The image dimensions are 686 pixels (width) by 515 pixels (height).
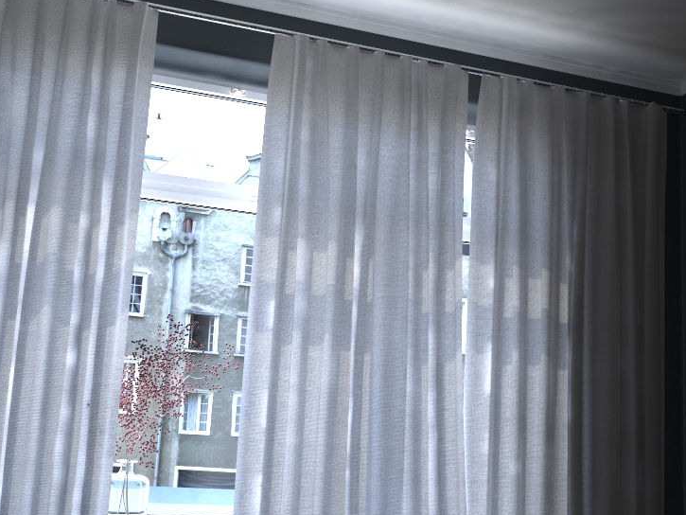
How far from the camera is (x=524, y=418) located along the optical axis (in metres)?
3.32

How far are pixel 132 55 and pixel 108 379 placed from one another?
1.15 m

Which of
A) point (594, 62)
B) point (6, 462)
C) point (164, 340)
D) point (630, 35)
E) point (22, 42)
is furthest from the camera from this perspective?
point (594, 62)

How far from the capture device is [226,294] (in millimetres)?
3408

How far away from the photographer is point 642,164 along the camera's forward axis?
3769mm

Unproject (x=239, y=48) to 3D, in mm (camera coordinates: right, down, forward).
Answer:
(-415, -836, 3371)

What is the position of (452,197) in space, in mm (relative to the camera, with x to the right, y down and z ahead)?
(431, -236, 3357)

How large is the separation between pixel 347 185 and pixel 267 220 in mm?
343

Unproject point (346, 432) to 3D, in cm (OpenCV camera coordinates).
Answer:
(1, 64, 304)

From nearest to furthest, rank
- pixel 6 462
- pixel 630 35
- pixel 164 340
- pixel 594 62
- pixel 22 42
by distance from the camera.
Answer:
1. pixel 6 462
2. pixel 22 42
3. pixel 164 340
4. pixel 630 35
5. pixel 594 62

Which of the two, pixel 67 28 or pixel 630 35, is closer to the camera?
pixel 67 28

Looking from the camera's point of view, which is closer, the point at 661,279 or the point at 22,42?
the point at 22,42

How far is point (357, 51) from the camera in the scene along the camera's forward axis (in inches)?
130

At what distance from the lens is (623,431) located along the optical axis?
3.49 meters

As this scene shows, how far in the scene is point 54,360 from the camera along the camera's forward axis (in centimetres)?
273

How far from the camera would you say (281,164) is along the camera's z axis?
10.4ft

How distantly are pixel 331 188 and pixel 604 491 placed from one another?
1625 mm

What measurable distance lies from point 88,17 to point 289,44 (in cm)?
75

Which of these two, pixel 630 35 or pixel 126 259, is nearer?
pixel 126 259

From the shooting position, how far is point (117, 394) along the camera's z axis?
112 inches

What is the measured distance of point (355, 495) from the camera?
9.87 ft

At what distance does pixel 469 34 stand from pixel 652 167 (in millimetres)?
973

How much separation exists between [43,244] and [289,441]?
43.6 inches
